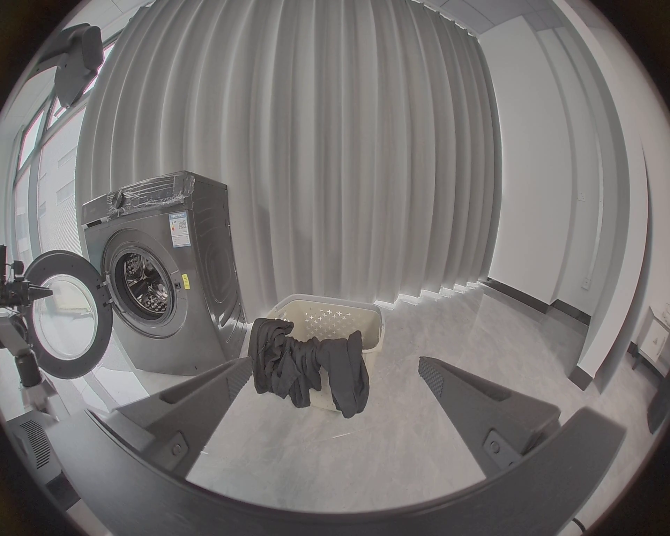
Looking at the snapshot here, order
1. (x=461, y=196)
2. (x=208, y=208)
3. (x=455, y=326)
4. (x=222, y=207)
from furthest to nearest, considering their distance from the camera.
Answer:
(x=461, y=196) → (x=455, y=326) → (x=222, y=207) → (x=208, y=208)

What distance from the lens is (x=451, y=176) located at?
1113 millimetres

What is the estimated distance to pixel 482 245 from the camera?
1450mm

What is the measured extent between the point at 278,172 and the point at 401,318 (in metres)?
1.166

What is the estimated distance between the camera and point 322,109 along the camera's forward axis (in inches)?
31.46

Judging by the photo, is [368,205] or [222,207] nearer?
[222,207]

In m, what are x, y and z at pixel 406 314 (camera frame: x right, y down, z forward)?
(0.496, 0.326, 1.204)

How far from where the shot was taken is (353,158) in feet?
3.061

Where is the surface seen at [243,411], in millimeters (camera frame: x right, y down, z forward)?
(-351, 549, 532)

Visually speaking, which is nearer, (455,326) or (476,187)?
(455,326)

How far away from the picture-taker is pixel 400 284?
127.6 cm

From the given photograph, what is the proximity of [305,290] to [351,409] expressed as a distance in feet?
2.614

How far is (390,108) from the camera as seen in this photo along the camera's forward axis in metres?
0.879

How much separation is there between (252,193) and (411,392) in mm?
1236

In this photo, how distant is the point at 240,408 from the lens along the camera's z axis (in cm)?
54.0

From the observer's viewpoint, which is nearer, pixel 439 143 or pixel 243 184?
pixel 243 184

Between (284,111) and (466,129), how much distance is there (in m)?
1.360

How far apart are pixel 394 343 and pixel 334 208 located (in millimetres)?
831

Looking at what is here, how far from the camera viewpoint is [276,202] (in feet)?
2.980

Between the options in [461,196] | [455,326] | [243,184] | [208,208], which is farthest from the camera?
[461,196]

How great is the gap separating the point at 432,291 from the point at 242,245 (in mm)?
1454

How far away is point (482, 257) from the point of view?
4.919ft

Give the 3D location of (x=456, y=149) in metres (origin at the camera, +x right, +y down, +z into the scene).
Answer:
(0.926, -0.905, 1.075)
